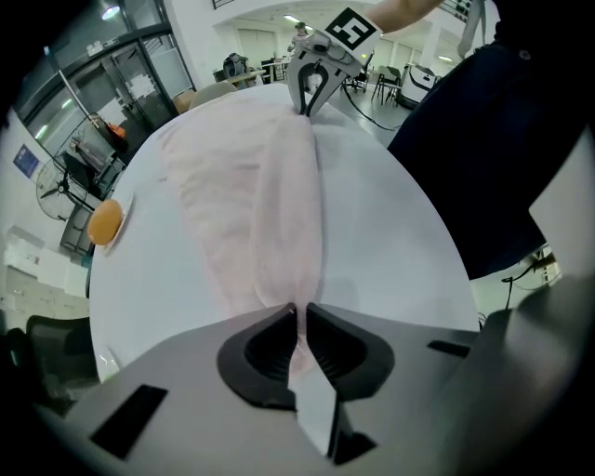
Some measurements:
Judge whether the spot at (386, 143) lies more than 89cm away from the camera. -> Yes
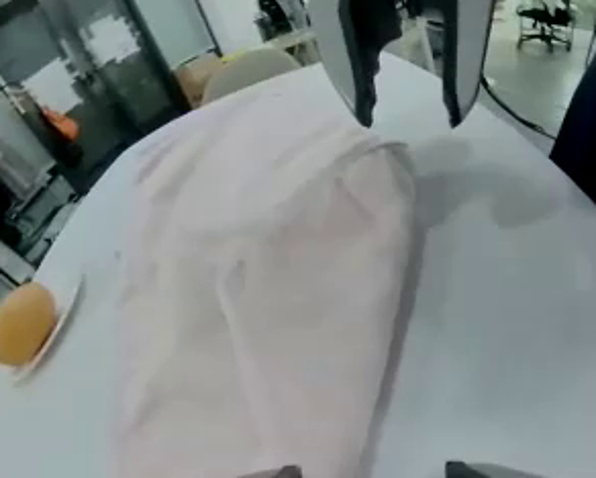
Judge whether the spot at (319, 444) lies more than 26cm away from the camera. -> No
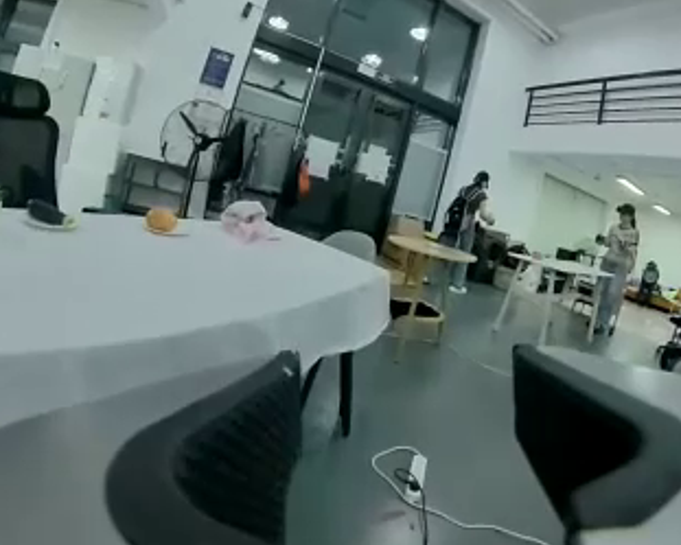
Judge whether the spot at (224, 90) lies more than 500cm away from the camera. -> No
